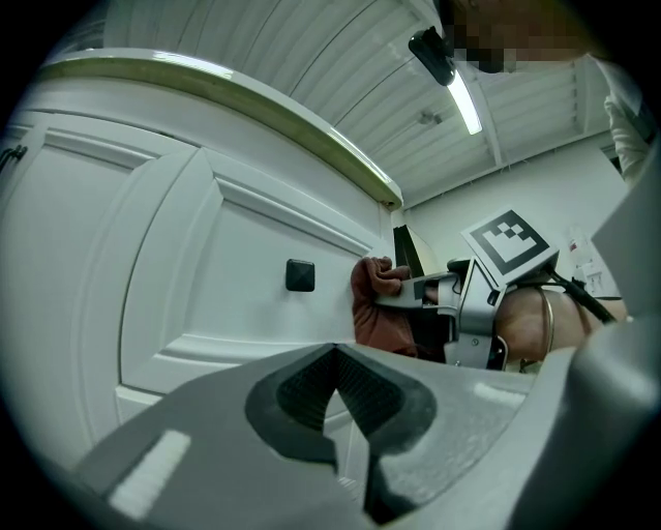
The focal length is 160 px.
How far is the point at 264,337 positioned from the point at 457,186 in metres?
3.28

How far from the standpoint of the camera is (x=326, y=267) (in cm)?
19.3

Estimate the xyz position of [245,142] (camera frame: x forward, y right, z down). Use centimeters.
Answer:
(14.9, -10.4, -15.1)

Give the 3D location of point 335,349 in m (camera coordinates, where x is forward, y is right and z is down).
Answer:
(0.099, 0.004, 0.058)

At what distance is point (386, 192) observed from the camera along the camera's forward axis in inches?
11.36

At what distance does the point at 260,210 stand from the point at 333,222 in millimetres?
96

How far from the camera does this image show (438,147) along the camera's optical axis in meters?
1.64

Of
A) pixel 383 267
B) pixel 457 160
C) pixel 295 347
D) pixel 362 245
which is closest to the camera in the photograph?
pixel 295 347

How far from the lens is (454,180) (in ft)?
6.68

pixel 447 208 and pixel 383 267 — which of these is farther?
pixel 447 208

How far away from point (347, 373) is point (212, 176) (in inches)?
8.05

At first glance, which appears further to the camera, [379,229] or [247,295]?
[379,229]

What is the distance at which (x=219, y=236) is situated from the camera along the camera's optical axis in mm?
123

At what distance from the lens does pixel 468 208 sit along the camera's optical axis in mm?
1901

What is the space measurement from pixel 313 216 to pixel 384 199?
0.20 meters

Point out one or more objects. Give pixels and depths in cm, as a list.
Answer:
- knob (299, 274): 14.8 cm
- cloth (377, 311): 18.8 cm

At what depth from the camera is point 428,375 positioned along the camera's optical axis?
5.7 centimetres

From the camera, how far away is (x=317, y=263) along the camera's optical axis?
18.6 centimetres
